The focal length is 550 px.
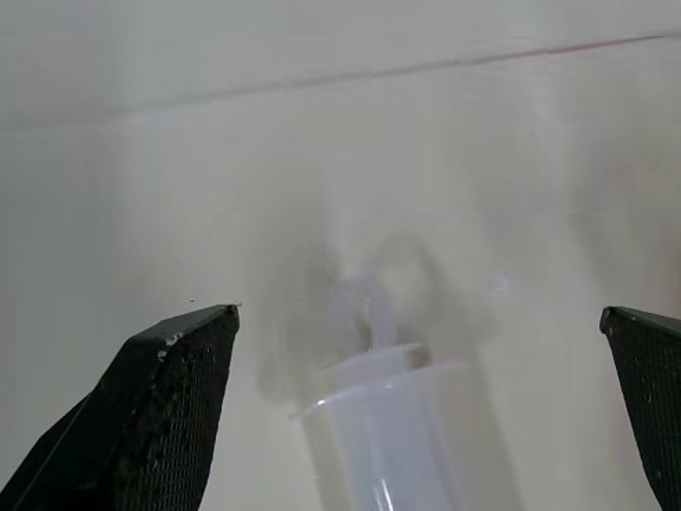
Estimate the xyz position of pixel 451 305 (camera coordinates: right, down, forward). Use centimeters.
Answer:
(4.2, 1.9, 20.0)

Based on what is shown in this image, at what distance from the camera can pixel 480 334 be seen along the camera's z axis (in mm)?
195

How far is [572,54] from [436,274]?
0.128 metres

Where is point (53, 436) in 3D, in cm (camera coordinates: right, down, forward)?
(-3.2, 2.0, 6.1)

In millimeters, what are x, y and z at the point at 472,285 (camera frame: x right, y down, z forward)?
(50, 12, 203)

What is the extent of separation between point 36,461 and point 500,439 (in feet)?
0.506

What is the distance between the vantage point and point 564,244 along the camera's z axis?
0.210 m

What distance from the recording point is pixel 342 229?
21.1 cm

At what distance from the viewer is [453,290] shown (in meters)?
0.202

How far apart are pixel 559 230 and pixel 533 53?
0.291ft

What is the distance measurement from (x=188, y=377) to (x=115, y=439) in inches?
0.72

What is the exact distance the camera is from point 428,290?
0.663ft

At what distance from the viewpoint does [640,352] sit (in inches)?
3.35

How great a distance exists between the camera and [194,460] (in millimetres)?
77

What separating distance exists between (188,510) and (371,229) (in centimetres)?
14.8

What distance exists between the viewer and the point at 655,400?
0.079 m

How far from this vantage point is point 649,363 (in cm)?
8.1
